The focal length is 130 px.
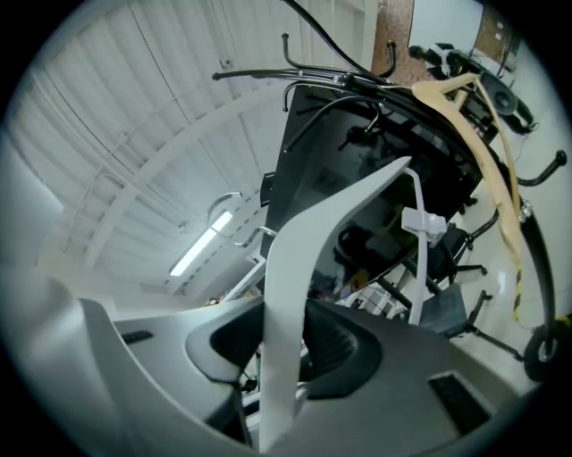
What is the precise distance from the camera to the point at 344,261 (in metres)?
0.621

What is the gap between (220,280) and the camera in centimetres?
270.8

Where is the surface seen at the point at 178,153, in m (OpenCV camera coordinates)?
(-1.024, -0.703, 1.001)

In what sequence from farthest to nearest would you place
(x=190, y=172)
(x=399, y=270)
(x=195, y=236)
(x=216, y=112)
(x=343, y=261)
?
(x=195, y=236), (x=399, y=270), (x=190, y=172), (x=216, y=112), (x=343, y=261)

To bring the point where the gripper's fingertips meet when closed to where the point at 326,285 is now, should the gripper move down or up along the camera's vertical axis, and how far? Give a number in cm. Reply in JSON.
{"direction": "down", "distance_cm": 31.7}

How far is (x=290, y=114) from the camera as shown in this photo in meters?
0.471

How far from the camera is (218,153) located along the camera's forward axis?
4.901 ft

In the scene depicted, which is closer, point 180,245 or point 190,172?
point 190,172

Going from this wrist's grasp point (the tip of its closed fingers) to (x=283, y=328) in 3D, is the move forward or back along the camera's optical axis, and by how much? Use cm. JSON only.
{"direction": "back", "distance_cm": 2.6}

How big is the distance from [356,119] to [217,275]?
10.123 feet

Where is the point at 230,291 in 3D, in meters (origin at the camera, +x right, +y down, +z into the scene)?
(-0.845, 1.008, 1.878)

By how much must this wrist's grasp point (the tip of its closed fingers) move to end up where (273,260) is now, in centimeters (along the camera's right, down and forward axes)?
(-0.1, -2.8, -0.9)

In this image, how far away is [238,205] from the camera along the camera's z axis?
2.406 meters

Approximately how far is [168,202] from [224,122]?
3.794 feet

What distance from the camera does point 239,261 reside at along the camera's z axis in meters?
2.938

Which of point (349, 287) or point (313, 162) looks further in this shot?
point (349, 287)

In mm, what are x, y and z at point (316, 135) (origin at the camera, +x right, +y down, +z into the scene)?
(121, -347, 451)

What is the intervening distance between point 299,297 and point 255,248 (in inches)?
123.92

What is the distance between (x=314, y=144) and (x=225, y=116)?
1300 millimetres

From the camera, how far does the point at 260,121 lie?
5.310 feet

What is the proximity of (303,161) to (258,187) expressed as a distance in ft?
6.969

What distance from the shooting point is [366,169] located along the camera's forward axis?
1.305ft

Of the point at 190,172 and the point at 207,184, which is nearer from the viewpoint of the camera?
the point at 190,172

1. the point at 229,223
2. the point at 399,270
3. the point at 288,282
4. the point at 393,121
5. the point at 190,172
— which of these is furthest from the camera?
the point at 229,223

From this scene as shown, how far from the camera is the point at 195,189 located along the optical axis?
61.15 inches

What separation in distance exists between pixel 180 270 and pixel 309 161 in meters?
2.024

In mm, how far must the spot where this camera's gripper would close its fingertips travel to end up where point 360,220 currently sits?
493
